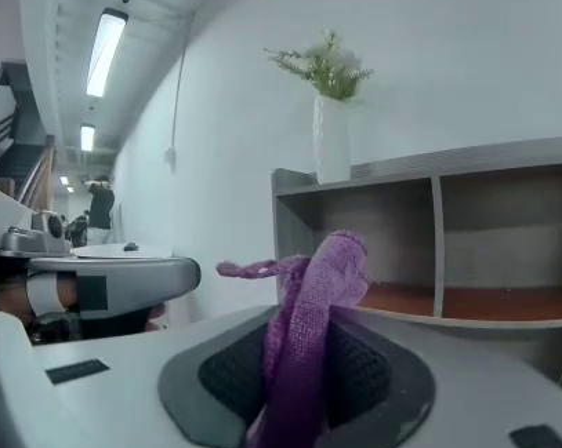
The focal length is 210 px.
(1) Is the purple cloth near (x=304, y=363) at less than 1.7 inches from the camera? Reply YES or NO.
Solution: NO
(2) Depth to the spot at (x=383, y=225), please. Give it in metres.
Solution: Approx. 0.411 metres
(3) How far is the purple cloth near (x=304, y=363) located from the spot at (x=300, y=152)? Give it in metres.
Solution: Approx. 0.529 metres
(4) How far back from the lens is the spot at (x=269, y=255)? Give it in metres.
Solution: Approx. 0.650 metres
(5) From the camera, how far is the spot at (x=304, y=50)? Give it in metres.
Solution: Approx. 0.323 metres
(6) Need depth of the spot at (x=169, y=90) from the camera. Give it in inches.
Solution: Approx. 50.5 inches
